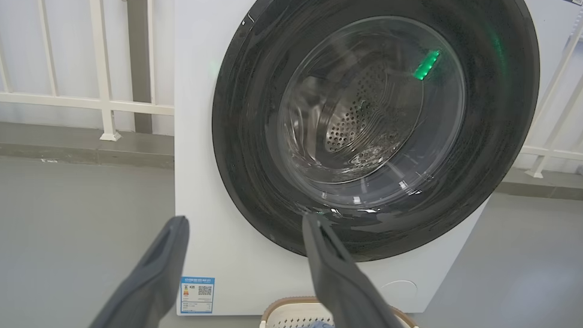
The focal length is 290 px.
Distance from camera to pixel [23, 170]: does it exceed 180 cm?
No
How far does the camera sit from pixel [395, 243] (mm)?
524
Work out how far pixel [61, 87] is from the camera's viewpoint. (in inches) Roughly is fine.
38
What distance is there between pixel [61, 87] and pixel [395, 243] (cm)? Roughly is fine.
117
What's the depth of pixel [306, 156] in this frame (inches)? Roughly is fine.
19
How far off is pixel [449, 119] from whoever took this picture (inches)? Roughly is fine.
19
